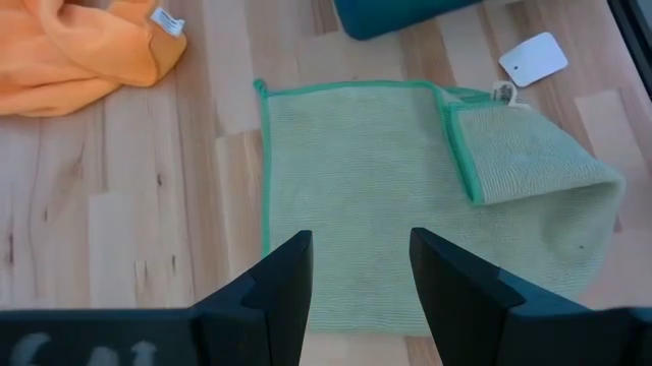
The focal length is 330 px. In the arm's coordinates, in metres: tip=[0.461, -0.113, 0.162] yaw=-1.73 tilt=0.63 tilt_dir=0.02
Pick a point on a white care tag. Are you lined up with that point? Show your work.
White care tag: at (535, 60)
Spot straight below the gripper: (369, 264)
Error right in the image ~ 0.147 m
Error up in the image ~ 0.168 m
Image right, in the arm's axes = (cos(yaw), sin(yaw)) = (cos(-1.73), sin(-1.73)) = (-0.159, -0.987)
Image up, in the arm's axes = (-sin(yaw), cos(yaw)) = (0.987, -0.159)
Move = error right * image right + error up * image up = 0.147 * (-0.159, -0.987) + 0.168 * (0.987, -0.159) = (0.142, -0.172) m
Goal = tip + move = (0.461, -0.113) + (0.142, -0.172) = (0.603, -0.285) m
Distance to move = sqrt(0.142**2 + (-0.172)**2) = 0.223 m
Lined up (within 0.02 m)? 0.223 >= 0.02, so no
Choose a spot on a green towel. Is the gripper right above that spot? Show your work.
Green towel: at (397, 156)
Spot straight below the gripper: (369, 264)
Error right in the image ~ 0.027 m
Error up in the image ~ 0.088 m
Image right, in the arm's axes = (cos(yaw), sin(yaw)) = (cos(-1.73), sin(-1.73)) = (-0.159, -0.987)
Image up, in the arm's axes = (-sin(yaw), cos(yaw)) = (0.987, -0.159)
Move = error right * image right + error up * image up = 0.027 * (-0.159, -0.987) + 0.088 * (0.987, -0.159) = (0.083, -0.041) m
Goal = tip + move = (0.461, -0.113) + (0.083, -0.041) = (0.544, -0.154) m
Distance to move = sqrt(0.083**2 + (-0.041)**2) = 0.093 m
Lined up (within 0.02 m)? 0.093 >= 0.02, so no
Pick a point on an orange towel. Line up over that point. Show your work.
Orange towel: at (77, 50)
Spot straight below the gripper: (369, 264)
Error right in the image ~ -0.266 m
Error up in the image ~ 0.196 m
Image right, in the arm's axes = (cos(yaw), sin(yaw)) = (cos(-1.73), sin(-1.73)) = (-0.159, -0.987)
Image up, in the arm's axes = (-sin(yaw), cos(yaw)) = (0.987, -0.159)
Move = error right * image right + error up * image up = -0.266 * (-0.159, -0.987) + 0.196 * (0.987, -0.159) = (0.236, 0.231) m
Goal = tip + move = (0.461, -0.113) + (0.236, 0.231) = (0.697, 0.118) m
Distance to move = sqrt(0.236**2 + 0.231**2) = 0.330 m
Lined up already (within 0.02 m)? 0.330 >= 0.02, so no
